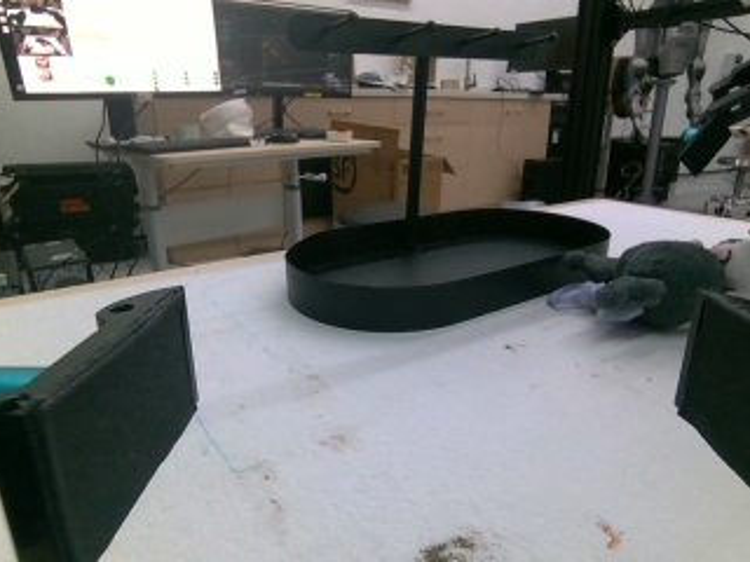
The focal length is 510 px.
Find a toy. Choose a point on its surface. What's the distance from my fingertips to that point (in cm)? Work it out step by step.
Where the fingertips would meet: pixel (428, 314), depth ≈ 11.4 cm
Toy: pixel (641, 286), depth ≈ 30.0 cm
Forward = object depth - fingertip depth = 30.0 - 11.4 = 18.6 cm
Right of the fingertips ≈ 14.2 cm
Down from the fingertips ≈ -0.4 cm
Distance = √(forward² + right² + down²) = √(18.6² + 14.2² + (-0.4)²) = 23.4 cm
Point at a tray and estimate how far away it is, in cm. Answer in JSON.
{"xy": [397, 275], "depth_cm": 42.0}
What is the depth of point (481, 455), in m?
0.208
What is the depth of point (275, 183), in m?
2.260
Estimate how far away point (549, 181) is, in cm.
323.7
